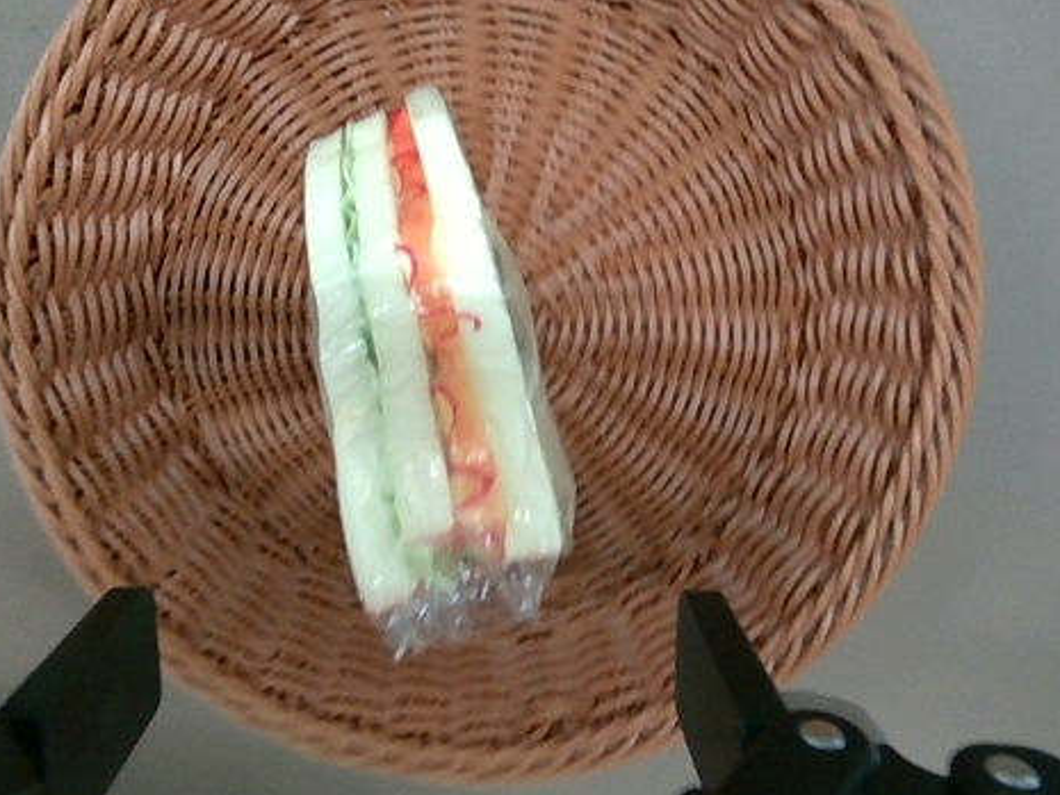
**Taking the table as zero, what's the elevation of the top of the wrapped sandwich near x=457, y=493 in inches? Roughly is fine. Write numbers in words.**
Five inches

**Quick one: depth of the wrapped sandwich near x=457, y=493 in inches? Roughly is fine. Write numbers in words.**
Eight inches

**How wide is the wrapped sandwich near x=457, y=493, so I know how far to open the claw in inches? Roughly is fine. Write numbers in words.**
Two inches

